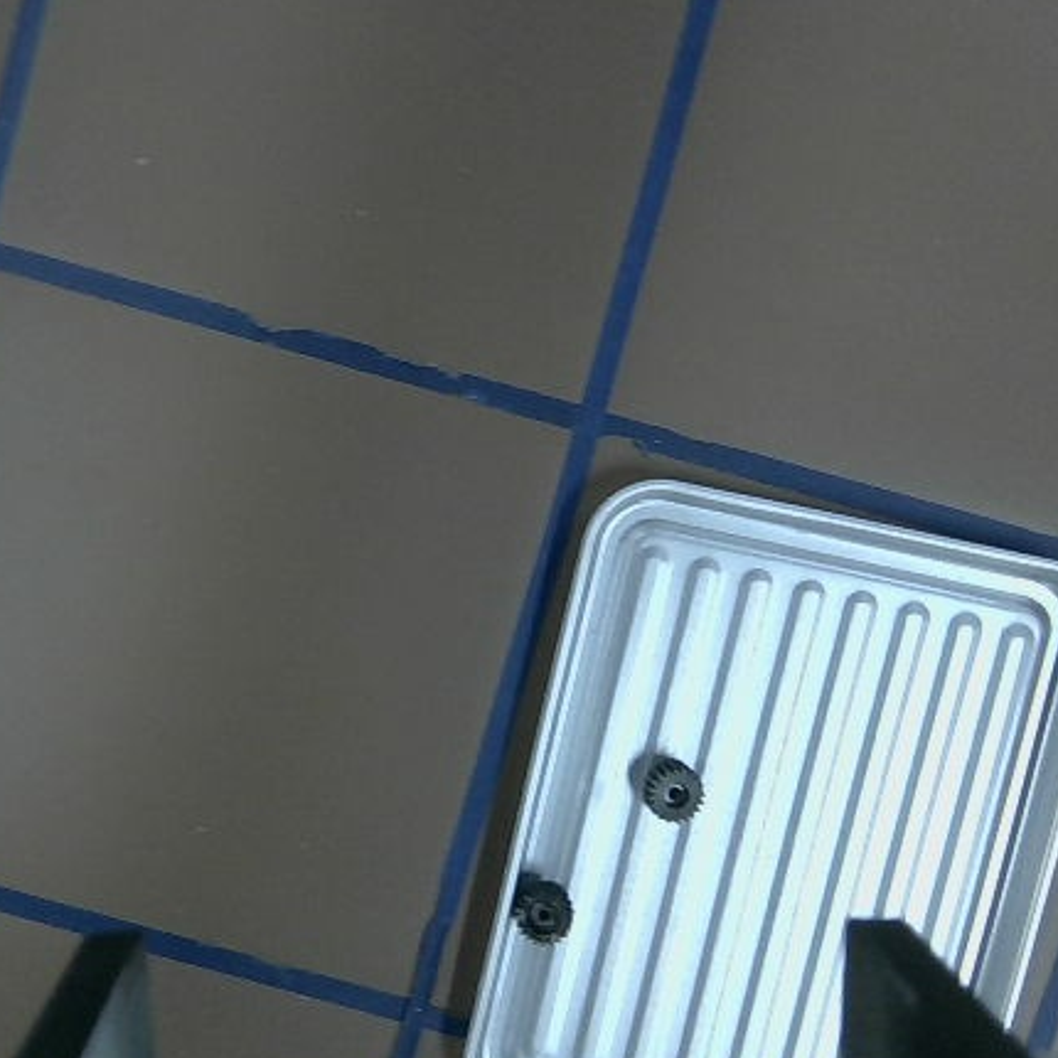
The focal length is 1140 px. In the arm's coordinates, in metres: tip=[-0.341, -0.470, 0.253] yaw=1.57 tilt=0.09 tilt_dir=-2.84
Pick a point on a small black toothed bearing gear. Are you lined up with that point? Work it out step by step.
Small black toothed bearing gear: at (675, 791)
Going straight down, the gripper lands at: (459, 679)
Gap right in the picture ≈ 0.079 m
Gap up in the picture ≈ -0.044 m
Picture right, in the arm's axes = (cos(yaw), sin(yaw)) = (cos(1.57), sin(1.57)) = (0.001, 1.000)
Picture up, in the arm's axes = (-sin(yaw), cos(yaw)) = (-1.000, 0.001)
Move = gap right × picture right + gap up × picture up = 0.079 × (0.001, 1.000) + (-0.044) × (-1.000, 0.001) = (0.044, 0.079) m
New position = tip + move = (-0.341, -0.470) + (0.044, 0.079) = (-0.297, -0.391) m
Distance to move = √(0.044² + 0.079²) = 0.090 m
Lined up (within 0.02 m)? 0.090 ≥ 0.02, so no
